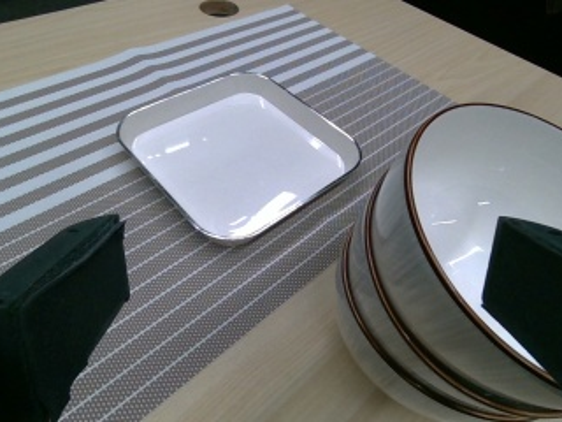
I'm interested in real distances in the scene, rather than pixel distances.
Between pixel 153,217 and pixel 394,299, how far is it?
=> 18.1 cm
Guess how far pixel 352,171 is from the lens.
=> 29.4 cm
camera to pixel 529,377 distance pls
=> 9.7 cm
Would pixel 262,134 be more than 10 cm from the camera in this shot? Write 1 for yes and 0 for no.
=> 1
